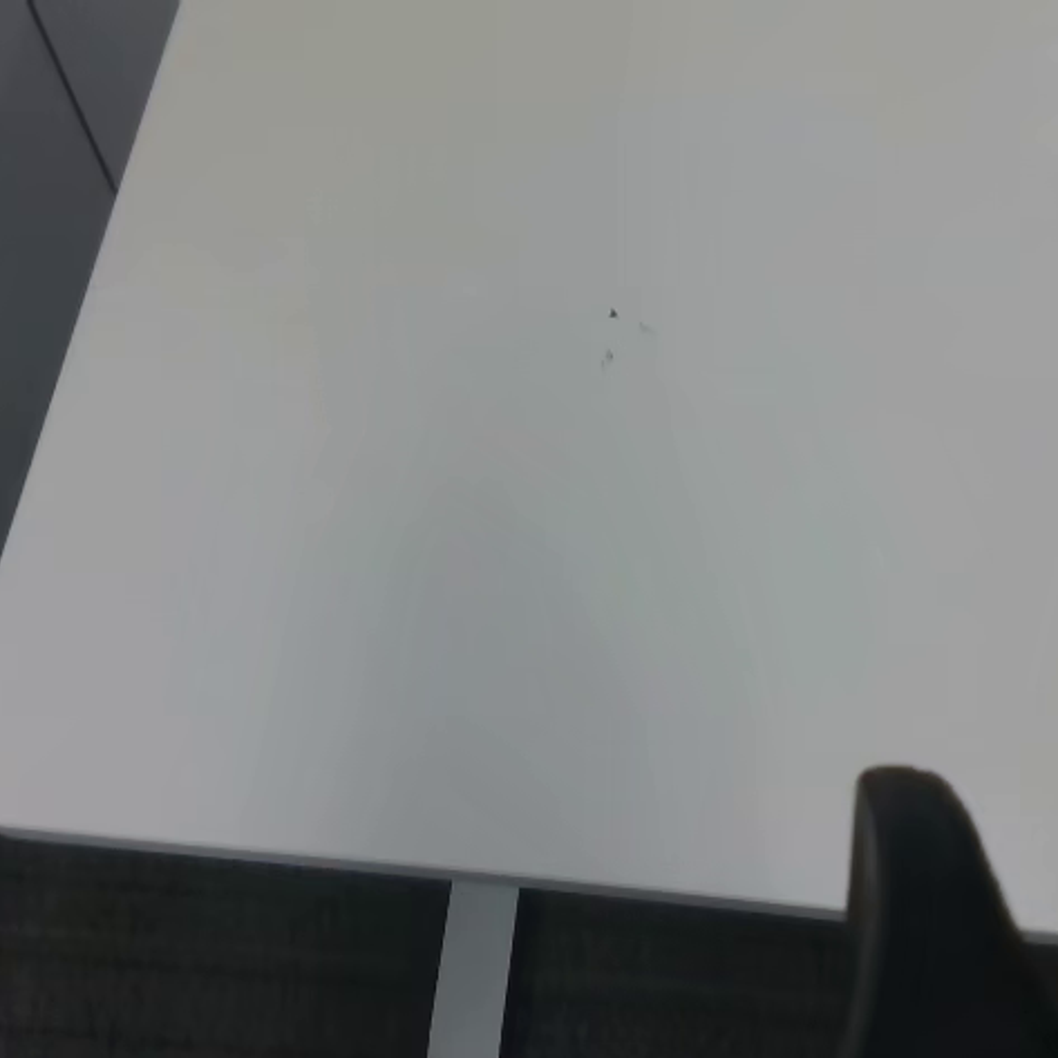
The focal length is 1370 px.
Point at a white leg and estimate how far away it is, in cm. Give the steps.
Location: (475, 987)
Opposite edges: (439, 974), (505, 982)
Size in pixels = sqrt((505 - 439)^2 + (982 - 974)^2) = 66 px
Actual size: about 6.0 cm
Distance from the camera = focal length * actual size / size in pixels = 1370 * 6.0 / 66 = 124.5 cm
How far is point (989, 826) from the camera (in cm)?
47.2
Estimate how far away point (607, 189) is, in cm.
59.4
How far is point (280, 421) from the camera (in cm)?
54.6
